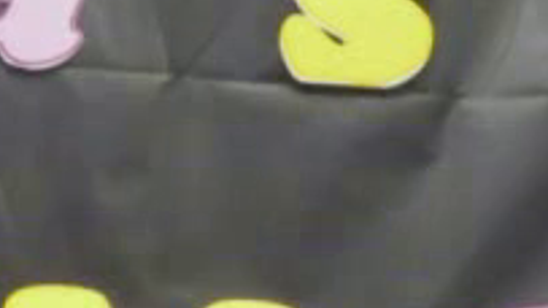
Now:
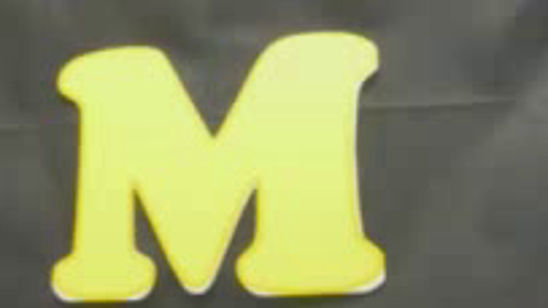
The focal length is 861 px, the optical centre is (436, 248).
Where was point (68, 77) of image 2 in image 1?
[14, 306]
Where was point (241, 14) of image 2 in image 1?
[183, 270]
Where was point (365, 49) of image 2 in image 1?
out of view
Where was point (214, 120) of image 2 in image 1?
out of view
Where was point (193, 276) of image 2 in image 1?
out of view
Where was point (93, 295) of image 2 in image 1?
out of view
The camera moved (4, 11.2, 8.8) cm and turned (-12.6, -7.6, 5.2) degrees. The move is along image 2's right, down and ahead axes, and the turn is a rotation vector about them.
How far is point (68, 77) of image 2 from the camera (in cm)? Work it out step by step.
Same point in image 1: (14, 306)
Lens distortion: too large to triangulate
Depth by eye ≈ 82.6 cm
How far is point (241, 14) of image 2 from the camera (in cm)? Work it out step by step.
Same point in image 1: (183, 270)
Lens distortion: too large to triangulate
Depth by eye ≈ 81.7 cm
